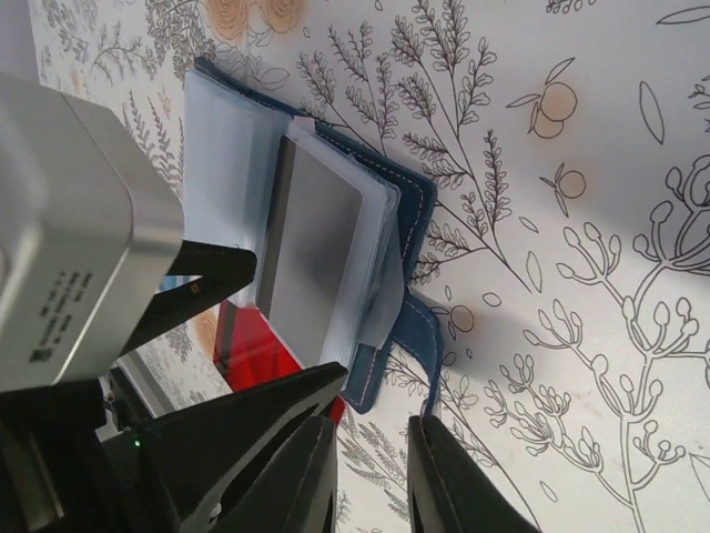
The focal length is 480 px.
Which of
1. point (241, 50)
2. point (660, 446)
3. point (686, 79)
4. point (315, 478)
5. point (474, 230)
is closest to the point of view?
point (315, 478)

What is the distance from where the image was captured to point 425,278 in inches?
6.34

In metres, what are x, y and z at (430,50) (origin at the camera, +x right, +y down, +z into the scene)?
(0.022, -0.063, 0.139)

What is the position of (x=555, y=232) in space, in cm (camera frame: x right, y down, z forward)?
(5.3, -0.9, 12.4)

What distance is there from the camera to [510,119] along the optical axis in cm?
12.5

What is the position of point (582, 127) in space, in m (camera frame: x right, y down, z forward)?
(0.055, -0.033, 0.112)

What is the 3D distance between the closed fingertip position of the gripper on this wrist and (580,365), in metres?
0.065

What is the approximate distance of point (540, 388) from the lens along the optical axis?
0.137 meters

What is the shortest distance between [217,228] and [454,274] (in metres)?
0.124

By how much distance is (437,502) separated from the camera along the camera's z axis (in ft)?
0.204

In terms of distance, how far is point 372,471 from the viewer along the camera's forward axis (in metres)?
0.210

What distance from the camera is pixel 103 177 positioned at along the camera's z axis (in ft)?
0.242

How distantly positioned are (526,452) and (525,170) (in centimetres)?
8.6

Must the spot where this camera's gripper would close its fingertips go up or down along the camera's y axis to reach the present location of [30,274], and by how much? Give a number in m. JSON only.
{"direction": "up", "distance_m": 0.034}

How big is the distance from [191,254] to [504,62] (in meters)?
0.122

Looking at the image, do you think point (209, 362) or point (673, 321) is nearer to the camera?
point (673, 321)

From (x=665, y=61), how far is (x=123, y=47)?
0.311m

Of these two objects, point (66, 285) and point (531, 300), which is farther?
point (531, 300)

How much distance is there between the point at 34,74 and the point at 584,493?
0.593 meters

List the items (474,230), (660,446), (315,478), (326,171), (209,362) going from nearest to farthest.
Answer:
(315,478) < (660,446) < (474,230) < (326,171) < (209,362)

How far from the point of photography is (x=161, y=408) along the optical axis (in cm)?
42.8

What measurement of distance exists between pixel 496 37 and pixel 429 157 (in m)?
0.038

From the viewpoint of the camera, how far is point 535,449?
0.469 ft

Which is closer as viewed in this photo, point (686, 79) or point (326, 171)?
point (686, 79)

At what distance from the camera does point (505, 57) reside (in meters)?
0.123

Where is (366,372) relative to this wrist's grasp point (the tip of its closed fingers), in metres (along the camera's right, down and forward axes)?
(0.000, 0.007, 0.093)

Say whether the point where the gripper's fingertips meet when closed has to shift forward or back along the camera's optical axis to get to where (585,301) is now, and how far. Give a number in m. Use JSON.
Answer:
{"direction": "forward", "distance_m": 0.027}
